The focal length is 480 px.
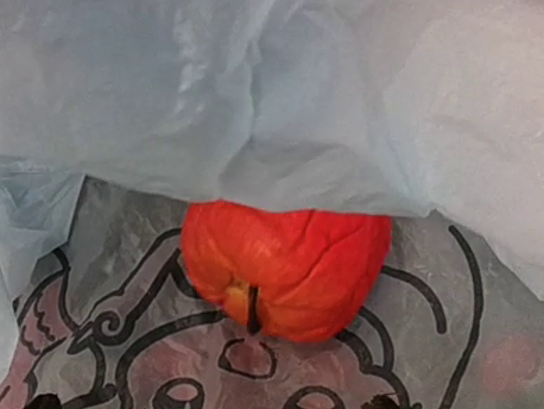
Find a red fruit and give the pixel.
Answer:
(283,271)

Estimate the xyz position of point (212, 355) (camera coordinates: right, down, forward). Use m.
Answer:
(-0.020, 0.054, 0.163)

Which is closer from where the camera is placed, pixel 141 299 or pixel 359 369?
pixel 359 369

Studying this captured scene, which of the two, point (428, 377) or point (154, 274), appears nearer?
point (428, 377)

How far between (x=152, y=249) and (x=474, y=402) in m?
0.135

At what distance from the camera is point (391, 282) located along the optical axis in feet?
0.555

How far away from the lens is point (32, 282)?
0.187 metres

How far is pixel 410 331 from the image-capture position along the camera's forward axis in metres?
0.159

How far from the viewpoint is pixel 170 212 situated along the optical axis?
198 mm

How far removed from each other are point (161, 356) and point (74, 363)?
0.036m

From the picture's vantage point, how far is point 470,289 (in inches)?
6.42

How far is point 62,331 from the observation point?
17.4cm

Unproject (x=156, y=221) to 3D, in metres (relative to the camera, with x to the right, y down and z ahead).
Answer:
(-0.048, 0.007, 0.197)

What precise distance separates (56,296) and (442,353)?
152mm

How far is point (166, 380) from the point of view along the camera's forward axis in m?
0.160

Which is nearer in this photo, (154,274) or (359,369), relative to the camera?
(359,369)

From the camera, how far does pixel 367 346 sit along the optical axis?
0.517 feet

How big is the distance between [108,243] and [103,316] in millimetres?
33
